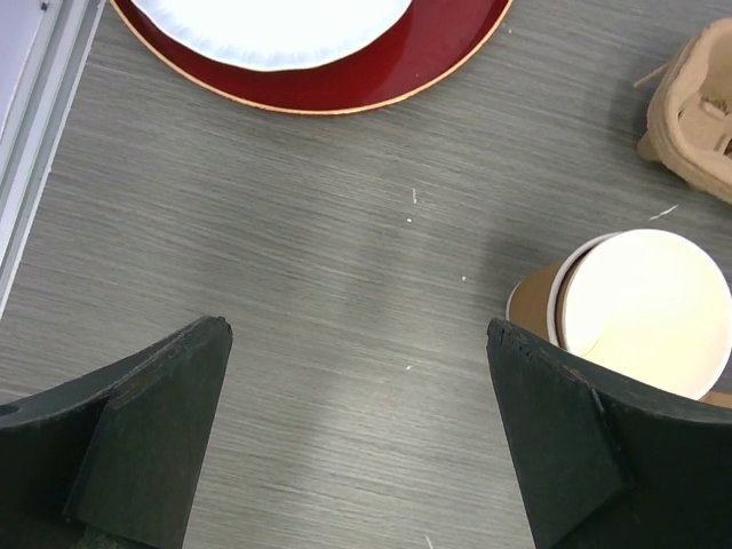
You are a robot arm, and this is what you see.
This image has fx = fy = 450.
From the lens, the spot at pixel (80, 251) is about 0.297 m away.
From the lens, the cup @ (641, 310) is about 0.258 m away.
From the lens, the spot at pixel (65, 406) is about 0.076 m away.
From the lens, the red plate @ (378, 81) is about 0.305 m away.
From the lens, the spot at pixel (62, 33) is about 0.318 m away.
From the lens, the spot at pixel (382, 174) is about 0.315 m away.
